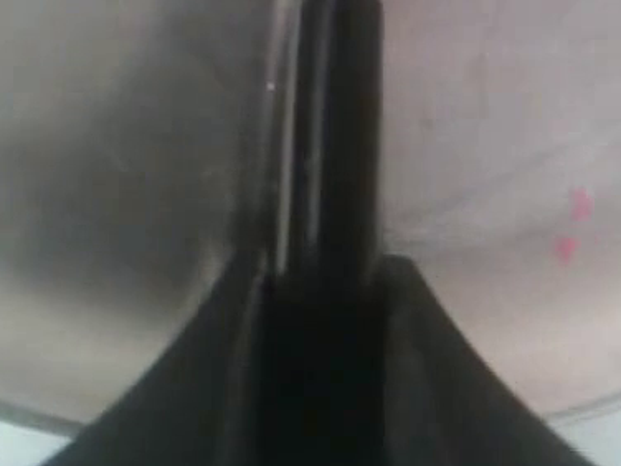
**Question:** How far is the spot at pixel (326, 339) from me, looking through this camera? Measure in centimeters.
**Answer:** about 10.9 cm

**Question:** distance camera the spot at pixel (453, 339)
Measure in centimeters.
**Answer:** about 9.4 cm

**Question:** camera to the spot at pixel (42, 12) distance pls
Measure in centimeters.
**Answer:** about 11.8 cm

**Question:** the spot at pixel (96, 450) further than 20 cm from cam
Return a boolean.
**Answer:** false

